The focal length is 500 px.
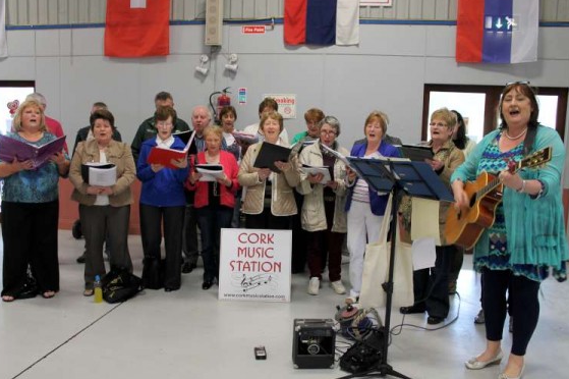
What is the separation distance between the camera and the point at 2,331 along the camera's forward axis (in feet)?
11.3

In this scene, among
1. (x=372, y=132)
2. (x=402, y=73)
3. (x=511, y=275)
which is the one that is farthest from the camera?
(x=402, y=73)

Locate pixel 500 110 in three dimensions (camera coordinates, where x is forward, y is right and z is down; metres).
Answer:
(2.88, 1.22, -0.45)

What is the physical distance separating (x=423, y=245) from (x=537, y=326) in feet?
5.35

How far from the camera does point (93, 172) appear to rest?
3902 millimetres

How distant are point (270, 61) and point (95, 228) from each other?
10.4 feet

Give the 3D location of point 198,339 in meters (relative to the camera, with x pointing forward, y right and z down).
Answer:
(3.42, -0.58, 1.02)

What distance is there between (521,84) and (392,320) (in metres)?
2.01

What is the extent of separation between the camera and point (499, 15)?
5.93 metres

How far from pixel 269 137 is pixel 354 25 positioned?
8.51 ft

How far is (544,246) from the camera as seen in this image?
106 inches

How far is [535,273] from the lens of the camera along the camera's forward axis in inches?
108

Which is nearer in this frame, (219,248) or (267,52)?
(219,248)

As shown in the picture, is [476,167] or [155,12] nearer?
[476,167]

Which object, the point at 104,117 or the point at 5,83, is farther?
the point at 5,83

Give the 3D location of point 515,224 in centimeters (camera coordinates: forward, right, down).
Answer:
(273, 124, 19)

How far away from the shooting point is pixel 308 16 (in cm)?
616

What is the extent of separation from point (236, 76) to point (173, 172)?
8.09 ft

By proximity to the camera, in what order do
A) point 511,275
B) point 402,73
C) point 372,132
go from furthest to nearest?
point 402,73, point 372,132, point 511,275

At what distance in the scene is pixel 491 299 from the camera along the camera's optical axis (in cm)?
300

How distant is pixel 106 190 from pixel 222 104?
2.55 metres

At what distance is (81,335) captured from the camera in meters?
3.43

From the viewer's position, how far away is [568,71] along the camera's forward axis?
6.11 meters
